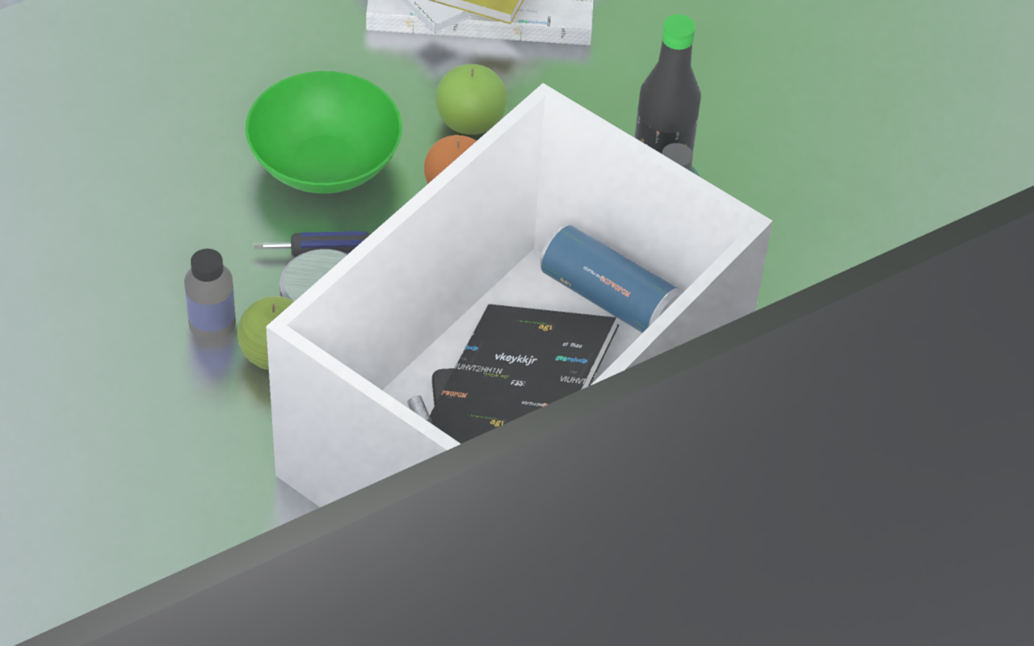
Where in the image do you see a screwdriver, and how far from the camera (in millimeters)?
(317,241), 2355 millimeters

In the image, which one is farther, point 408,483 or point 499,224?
point 499,224

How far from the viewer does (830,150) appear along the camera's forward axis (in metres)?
2.494

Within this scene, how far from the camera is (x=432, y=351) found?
2.303m

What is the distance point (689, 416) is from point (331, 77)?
91.4 centimetres

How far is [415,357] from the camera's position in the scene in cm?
229.4

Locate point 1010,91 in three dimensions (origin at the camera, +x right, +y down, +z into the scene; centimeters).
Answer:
(52.6, -24.6, 255.8)

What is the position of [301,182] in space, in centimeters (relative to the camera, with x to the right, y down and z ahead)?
(-21.2, -13.8, 236.6)

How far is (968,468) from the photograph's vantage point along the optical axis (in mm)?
1987

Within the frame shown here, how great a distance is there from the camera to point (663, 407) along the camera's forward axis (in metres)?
1.637

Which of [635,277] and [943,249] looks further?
[635,277]

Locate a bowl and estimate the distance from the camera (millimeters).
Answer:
(323, 131), 2474 millimeters

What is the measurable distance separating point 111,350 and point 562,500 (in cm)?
76.8

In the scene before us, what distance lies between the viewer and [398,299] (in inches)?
86.38

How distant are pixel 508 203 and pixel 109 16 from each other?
22.06 inches

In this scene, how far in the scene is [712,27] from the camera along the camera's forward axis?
2.601 meters

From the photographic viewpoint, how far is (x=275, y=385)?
2.095m

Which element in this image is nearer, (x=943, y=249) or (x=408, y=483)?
(x=408, y=483)

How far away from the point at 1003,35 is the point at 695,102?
46.6 centimetres
